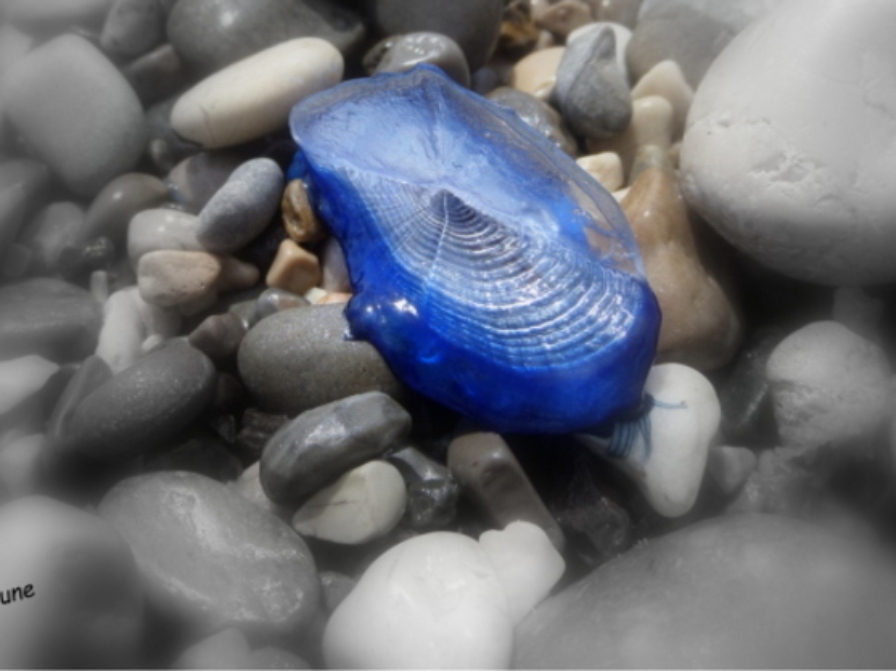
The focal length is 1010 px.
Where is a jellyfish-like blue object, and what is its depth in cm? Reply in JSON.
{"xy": [480, 253], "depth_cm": 11.7}
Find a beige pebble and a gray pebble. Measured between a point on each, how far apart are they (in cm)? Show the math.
Beige pebble: at (176, 275), depth ≈ 12.6 cm
Gray pebble: at (309, 361), depth ≈ 11.7 cm
Offset in the image plane ≈ 2.0 cm
Depth offset = 12.6 − 11.7 = 0.9 cm
Total distance = √(offset in the image plane² + depth offset²) = √(2.0² + 0.9²) = 2.2 cm
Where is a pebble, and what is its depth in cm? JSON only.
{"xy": [731, 605], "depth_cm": 9.8}
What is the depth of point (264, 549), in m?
0.11
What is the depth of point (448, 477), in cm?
11.1
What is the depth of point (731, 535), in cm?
10.4
